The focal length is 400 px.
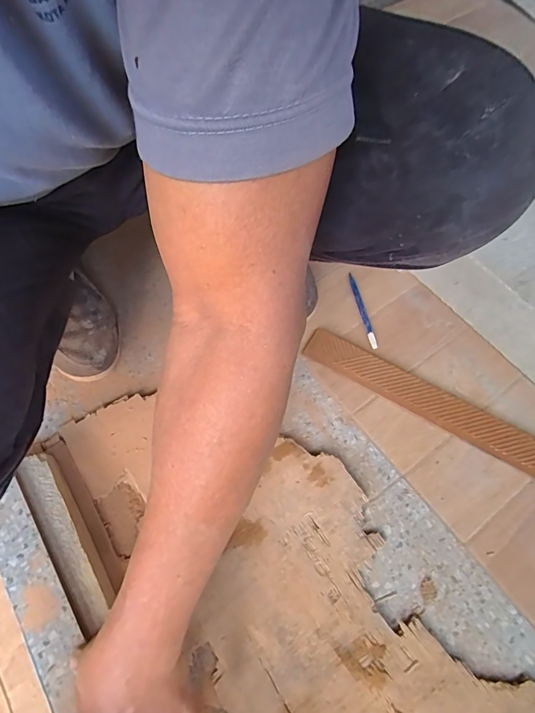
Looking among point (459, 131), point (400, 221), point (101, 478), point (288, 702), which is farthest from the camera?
point (101, 478)

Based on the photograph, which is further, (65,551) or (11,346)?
(65,551)

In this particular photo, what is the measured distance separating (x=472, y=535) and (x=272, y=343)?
16.64 inches

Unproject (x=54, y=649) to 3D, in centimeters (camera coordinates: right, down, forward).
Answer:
(-20.4, 28.0, 37.3)

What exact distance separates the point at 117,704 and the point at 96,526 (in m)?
0.22

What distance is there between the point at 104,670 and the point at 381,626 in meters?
0.29

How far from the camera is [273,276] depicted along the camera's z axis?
0.647 feet

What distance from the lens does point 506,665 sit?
425 mm

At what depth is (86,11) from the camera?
17.8 cm

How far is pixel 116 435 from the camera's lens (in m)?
0.51

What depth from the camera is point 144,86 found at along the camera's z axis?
161 mm

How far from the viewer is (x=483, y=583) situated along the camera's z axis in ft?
1.50

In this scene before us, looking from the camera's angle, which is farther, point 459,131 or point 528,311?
point 528,311

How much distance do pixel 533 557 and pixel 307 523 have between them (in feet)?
0.88

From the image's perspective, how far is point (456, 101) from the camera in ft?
0.68

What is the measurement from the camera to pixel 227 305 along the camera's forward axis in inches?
8.02

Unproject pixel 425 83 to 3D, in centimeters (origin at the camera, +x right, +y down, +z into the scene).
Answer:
(8.1, -13.9, 21.1)

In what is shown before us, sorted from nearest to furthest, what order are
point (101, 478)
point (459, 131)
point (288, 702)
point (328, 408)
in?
point (459, 131) < point (288, 702) < point (101, 478) < point (328, 408)

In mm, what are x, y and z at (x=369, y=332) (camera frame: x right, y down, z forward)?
(148, -34, 593)

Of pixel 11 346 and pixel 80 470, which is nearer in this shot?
pixel 11 346

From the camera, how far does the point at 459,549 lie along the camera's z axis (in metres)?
0.47

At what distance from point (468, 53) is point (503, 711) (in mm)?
563

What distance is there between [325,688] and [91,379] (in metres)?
0.45
